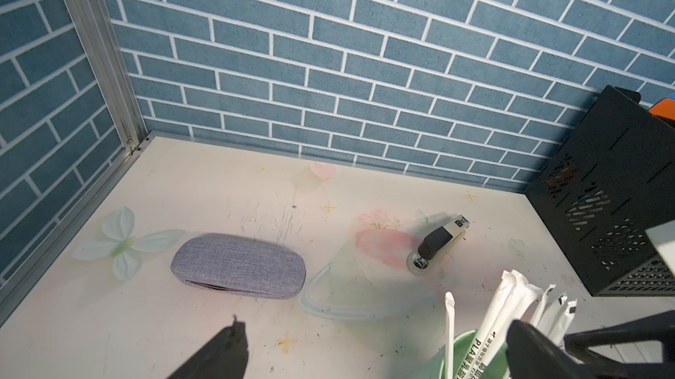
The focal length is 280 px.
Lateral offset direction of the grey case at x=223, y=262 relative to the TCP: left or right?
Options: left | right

left

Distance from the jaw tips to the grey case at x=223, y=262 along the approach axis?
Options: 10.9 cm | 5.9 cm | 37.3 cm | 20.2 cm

20.2 cm

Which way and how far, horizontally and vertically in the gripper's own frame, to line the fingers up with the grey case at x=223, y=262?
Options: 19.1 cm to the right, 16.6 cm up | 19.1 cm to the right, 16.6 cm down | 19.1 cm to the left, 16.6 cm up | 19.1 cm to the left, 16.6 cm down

19.1 cm to the left, 16.6 cm down

